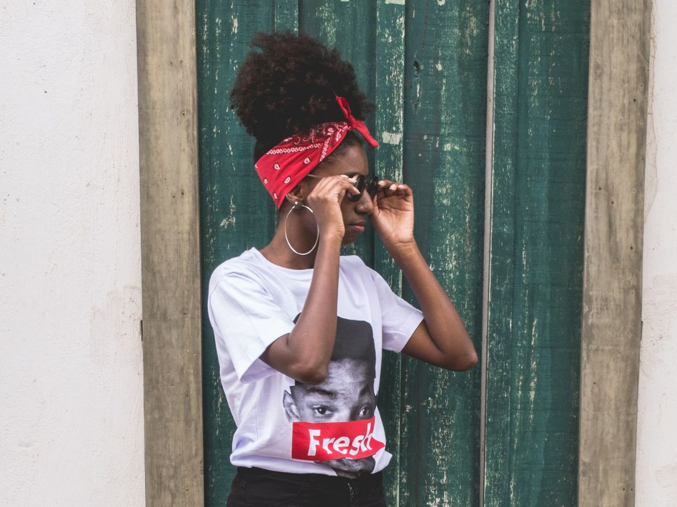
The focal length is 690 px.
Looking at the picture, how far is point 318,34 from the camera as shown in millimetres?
2274

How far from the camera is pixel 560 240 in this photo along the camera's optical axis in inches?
91.3

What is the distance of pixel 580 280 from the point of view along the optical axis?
7.63ft

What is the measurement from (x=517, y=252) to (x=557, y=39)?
73 centimetres

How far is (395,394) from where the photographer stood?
230 centimetres

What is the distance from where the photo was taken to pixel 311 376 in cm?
164

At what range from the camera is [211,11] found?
7.36 ft

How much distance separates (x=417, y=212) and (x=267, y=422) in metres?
0.91

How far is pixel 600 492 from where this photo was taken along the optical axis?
7.41ft

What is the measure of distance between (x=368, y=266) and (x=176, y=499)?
0.97m

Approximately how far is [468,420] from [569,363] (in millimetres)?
395

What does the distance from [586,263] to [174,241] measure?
1.33 metres

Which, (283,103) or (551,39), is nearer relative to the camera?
(283,103)

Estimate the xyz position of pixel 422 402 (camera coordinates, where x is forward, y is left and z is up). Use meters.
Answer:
(2.32, -0.28, -0.50)

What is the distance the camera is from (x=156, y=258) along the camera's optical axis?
2.14 metres

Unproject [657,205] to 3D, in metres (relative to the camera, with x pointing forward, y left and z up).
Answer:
(2.27, -1.05, 0.16)

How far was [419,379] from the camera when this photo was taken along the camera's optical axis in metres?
2.32

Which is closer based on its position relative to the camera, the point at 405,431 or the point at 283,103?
the point at 283,103

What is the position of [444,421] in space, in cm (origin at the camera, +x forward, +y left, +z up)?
(233, -36, -57)

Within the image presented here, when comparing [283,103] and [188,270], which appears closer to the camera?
[283,103]

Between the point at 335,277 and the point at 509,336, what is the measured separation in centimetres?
87
